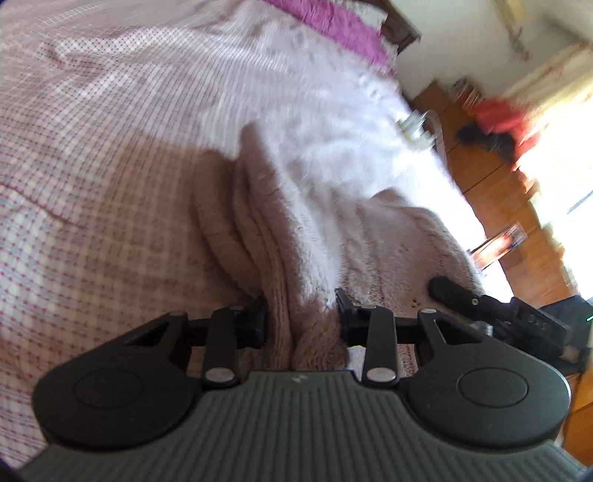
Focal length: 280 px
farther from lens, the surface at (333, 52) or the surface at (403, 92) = the surface at (403, 92)
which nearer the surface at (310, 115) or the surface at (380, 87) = the surface at (310, 115)
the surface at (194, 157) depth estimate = 8.4 inches
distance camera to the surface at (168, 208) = 6.9 inches
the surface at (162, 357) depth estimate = 2.4 inches
